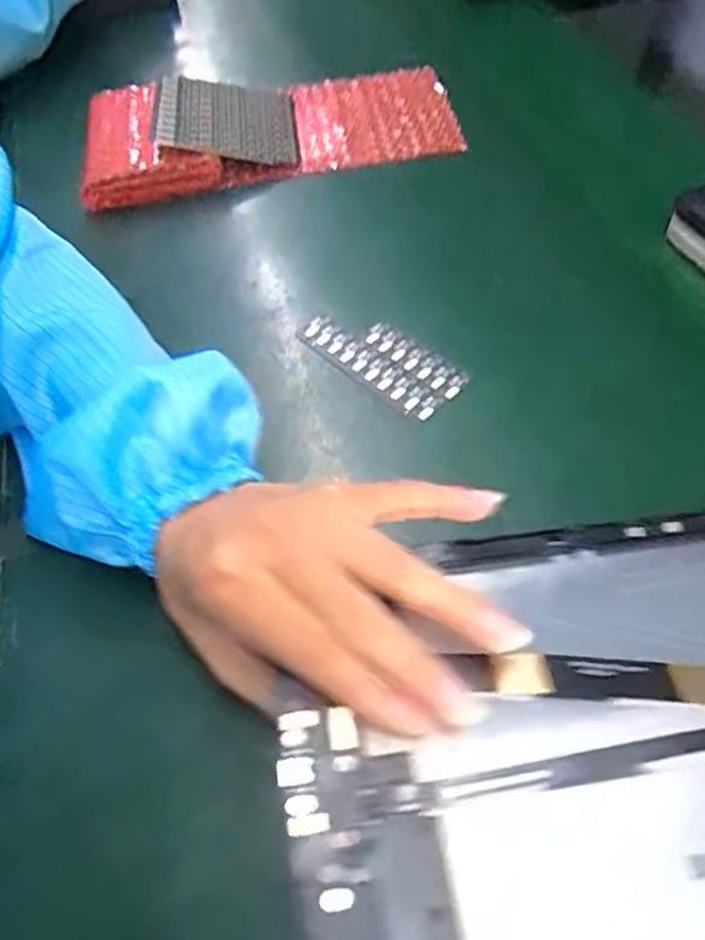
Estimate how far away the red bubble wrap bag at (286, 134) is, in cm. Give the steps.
Edge pixels: (85, 153), (448, 95)
Real span ≈ 27.5 cm
Span in pixels = √((448 - 85)² + (153 - 95)²) = 368 px
Focal length ≈ 720 px
Distance = focal length · real span / span in pixels = 720 · 27.5 / 368 = 53.8 cm
